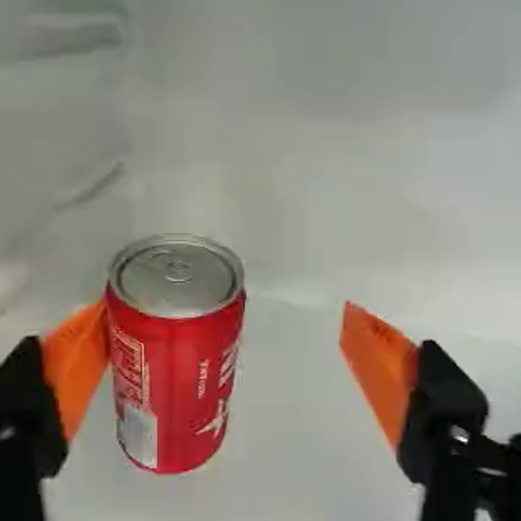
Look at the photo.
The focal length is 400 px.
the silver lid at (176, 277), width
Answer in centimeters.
That'd be about 5.2 cm.
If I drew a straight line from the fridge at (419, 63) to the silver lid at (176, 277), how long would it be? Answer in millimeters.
That's roughly 198 mm.
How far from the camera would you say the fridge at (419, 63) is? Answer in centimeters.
Roughly 23.7 cm.
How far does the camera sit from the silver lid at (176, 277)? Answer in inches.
Maybe 6.2 in.
